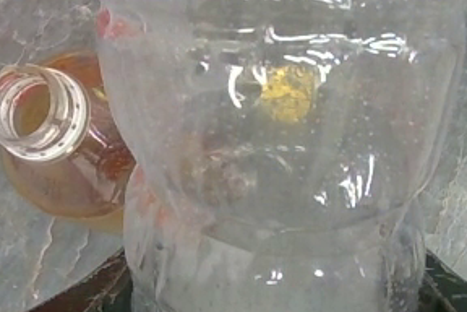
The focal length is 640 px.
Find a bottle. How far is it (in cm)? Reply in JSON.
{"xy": [65, 158], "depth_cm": 21.0}
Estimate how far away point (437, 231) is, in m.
0.35
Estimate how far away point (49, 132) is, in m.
0.20
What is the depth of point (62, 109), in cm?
20.4
